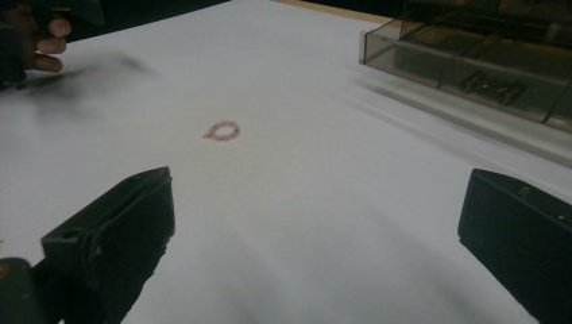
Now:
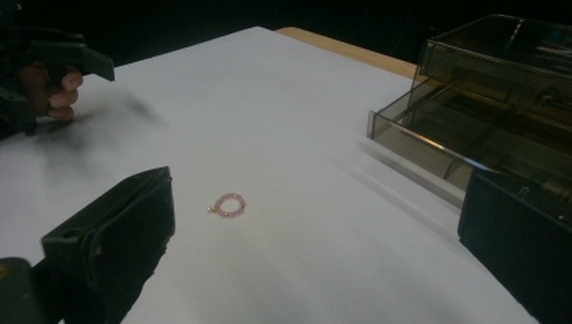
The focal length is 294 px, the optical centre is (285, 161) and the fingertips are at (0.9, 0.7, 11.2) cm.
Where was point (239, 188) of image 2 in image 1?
[232, 117]
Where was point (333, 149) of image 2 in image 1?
[327, 84]
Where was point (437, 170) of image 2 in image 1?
[430, 80]
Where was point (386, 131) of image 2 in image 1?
[379, 57]
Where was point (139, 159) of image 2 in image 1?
[133, 104]
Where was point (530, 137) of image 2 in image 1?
[523, 46]
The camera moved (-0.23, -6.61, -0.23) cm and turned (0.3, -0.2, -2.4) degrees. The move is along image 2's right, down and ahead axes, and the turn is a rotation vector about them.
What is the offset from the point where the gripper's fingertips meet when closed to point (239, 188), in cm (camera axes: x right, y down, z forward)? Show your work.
In image 1: (232, 117)
Lens distortion: small
With the camera's turn undone = (232, 117) rotated by (-0.3, 0.2, 2.4) degrees = (235, 116)
Disparity in y = 116 − 188 = -72 px
Pixels from centre = 116 − 161 = -45 px
Depth = (focal length × move down − pixels from centre × move ahead) / disparity = (294 × (-6.61) − (-45) × (-0.23)) / (-72) = (-1943.34 − 10.35) / (-72) = -1953.69 / (-72) = 27.1 cm
Right of the camera = (x − centre x) × depth / focal length = (239 − 285) × 27.1 / 294 = -4.2 cm
Down from the camera = (y − centre y) × depth / focal length = (188 − 161) × 27.1 / 294 = 2.5 cm
Offset = (right, down, depth) − fingertips = (-4.2, 2.5, 27.1) − (0.9, 0.7, 11.2) = (-5.1, 1.8, 15.9) cm
If I closed now, would that point be between the fingertips? no
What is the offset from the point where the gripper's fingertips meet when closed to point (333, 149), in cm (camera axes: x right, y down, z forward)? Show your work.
In image 1: (327, 84)
Lens distortion: small
With the camera's turn undone = (327, 84) rotated by (-0.3, 0.2, 2.4) degrees = (331, 87)
Disparity in y = 87 − 149 = -62 px
Pixels from centre = 87 − 161 = -74 px
Depth = (focal length × move down − pixels from centre × move ahead) / disparity = (294 × (-6.61) − (-74) × (-0.23)) / (-62) = (-1943.34 − 17.02) / (-62) = -1960.36 / (-62) = 31.6 cm
Right of the camera = (x − centre x) × depth / focal length = (333 − 285) × 31.6 / 294 = 5.2 cm
Down from the camera = (y − centre y) × depth / focal length = (149 − 161) × 31.6 / 294 = -1.3 cm
Offset = (right, down, depth) − fingertips = (5.2, -1.3, 31.6) − (0.9, 0.7, 11.2) = (4.3, -2.0, 20.4) cm
If I closed now, would that point be between the fingertips? no
